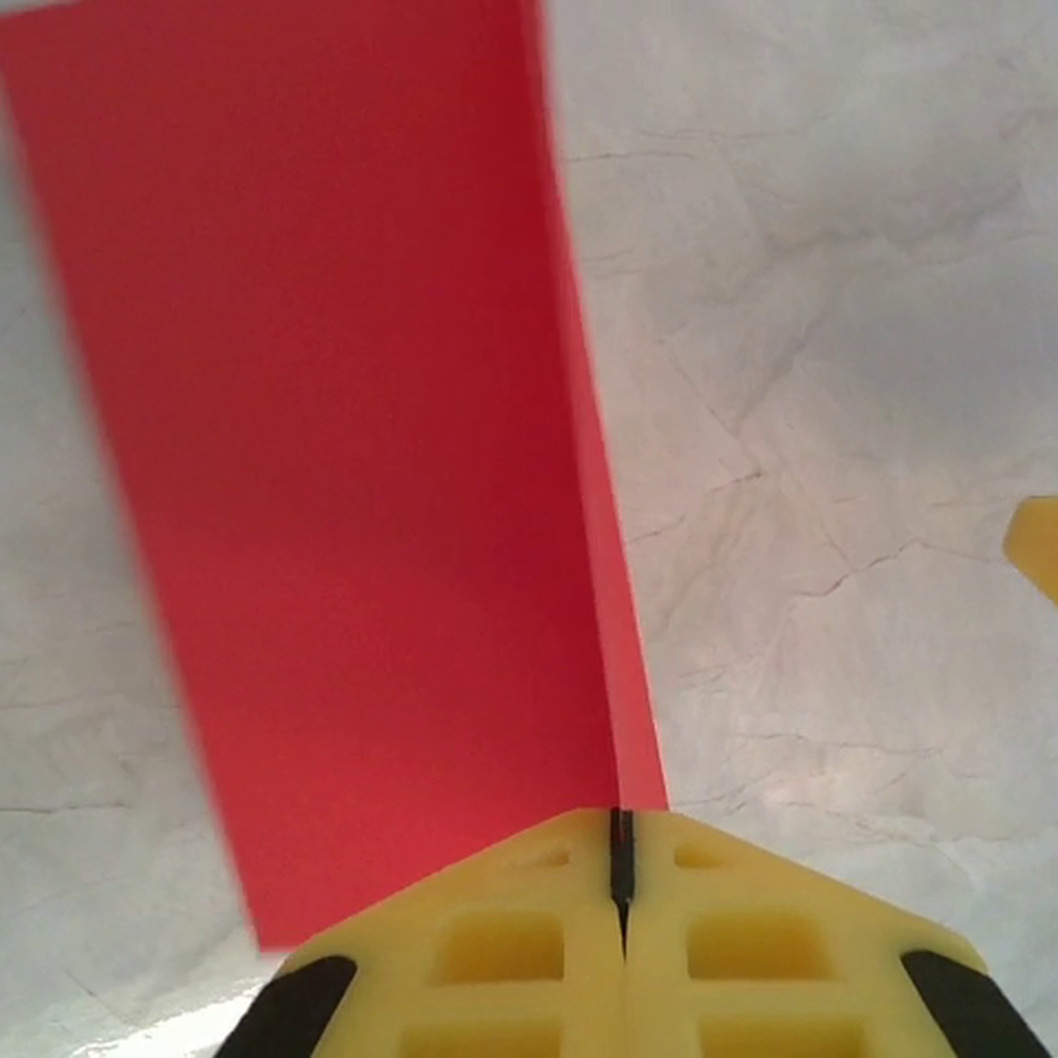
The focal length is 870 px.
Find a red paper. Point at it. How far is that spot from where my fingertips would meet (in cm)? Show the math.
Where the fingertips would meet: pixel (625, 859), depth ≈ 9.3 cm
Red paper: pixel (294, 199), depth ≈ 21.6 cm
Forward = object depth - fingertip depth = 21.6 - 9.3 = 12.3 cm
Right of the fingertips ≈ -8.2 cm
Down from the fingertips ≈ -11.9 cm
Straight-line distance = sqrt(forward^2 + right^2 + down^2) = sqrt(12.3^2 + (-8.2)^2 + (-11.9)^2) = 19.0 cm
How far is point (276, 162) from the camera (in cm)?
21.4
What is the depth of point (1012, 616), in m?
0.375
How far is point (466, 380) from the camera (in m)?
0.238
